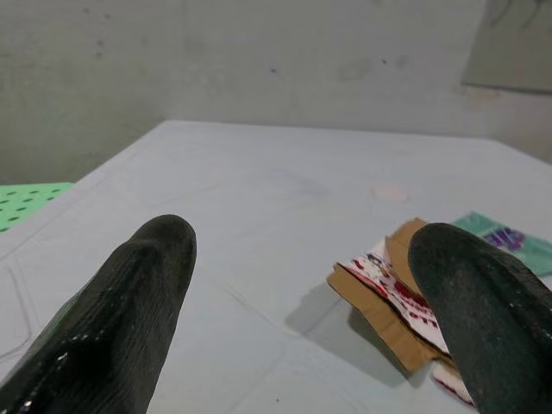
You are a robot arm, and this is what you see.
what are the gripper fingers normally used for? grasping and holding objects
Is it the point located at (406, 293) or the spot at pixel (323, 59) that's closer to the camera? The point located at (406, 293)
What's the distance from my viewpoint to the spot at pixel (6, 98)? Roughly 82.8 cm
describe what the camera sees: Two dark gripper fingers over a white tabletop, with torn brown, white-and-red and teal packaging pieces on the right, part of a green perforated item on the left, and a marked grey wall behind.
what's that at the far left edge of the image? It's part of a light green item with rows of holes.
